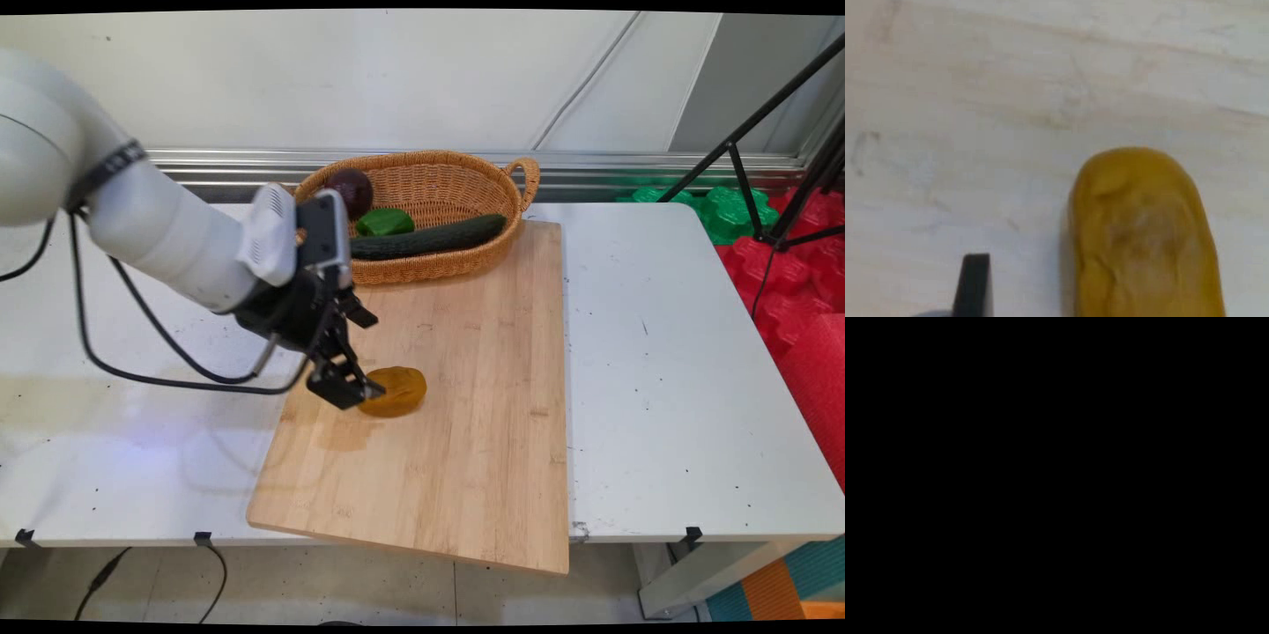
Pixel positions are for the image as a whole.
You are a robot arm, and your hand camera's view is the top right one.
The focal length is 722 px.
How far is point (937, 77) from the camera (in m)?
0.344
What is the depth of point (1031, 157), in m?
0.325
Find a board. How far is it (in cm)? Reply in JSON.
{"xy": [991, 42], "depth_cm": 34.4}
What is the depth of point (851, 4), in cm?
36.2
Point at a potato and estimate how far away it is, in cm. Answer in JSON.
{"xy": [1146, 270], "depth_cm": 24.1}
